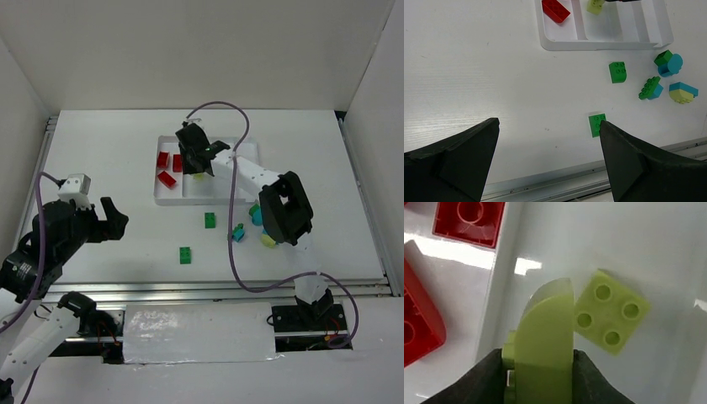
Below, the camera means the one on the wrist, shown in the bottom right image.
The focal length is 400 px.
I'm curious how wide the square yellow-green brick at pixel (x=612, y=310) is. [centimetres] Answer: 3.1 cm
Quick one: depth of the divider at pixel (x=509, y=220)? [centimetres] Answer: 18.4 cm
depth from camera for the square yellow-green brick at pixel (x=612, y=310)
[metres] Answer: 0.191 m
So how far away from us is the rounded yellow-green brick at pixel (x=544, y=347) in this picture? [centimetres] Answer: 13.1 cm
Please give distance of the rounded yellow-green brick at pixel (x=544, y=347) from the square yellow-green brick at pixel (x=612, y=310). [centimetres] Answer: 6.9 cm
